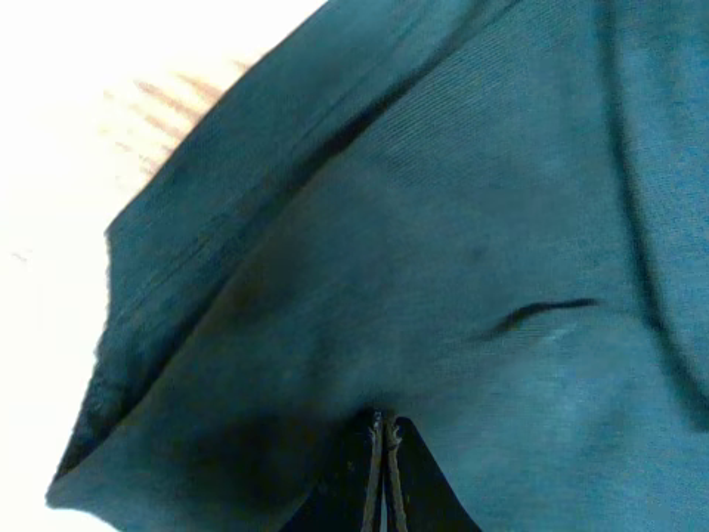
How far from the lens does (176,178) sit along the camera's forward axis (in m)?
0.118

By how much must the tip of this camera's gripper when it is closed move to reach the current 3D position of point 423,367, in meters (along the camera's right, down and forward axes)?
(0.011, -0.010, 0.020)

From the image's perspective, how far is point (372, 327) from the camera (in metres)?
0.114

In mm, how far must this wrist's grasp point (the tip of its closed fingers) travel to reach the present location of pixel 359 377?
22

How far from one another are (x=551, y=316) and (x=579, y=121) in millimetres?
47

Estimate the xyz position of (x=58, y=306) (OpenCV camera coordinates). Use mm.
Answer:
(-74, 10, 125)

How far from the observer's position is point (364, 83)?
11.4 cm

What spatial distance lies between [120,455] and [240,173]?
0.074 m

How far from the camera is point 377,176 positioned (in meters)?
0.114

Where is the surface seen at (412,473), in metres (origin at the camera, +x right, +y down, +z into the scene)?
(0.008, 0.030, 0.068)

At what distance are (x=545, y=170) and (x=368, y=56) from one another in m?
0.050

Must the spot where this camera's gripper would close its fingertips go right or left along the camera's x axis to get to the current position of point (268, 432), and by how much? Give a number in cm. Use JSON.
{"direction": "left", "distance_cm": 2.7}

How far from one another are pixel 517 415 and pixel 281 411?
58 mm

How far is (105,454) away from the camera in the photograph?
4.70 inches

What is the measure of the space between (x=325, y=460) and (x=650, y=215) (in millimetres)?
98

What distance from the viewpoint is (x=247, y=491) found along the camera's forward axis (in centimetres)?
11.9

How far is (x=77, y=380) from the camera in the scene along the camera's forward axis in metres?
0.127

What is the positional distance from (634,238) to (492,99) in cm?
4.9

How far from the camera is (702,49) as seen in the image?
0.107 metres

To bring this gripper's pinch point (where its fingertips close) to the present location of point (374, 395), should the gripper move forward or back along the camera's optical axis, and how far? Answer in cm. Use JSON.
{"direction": "forward", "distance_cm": 2.1}

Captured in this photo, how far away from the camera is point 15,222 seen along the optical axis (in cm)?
12.2

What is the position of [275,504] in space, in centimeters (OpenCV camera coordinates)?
(-1.9, 5.8, 11.8)
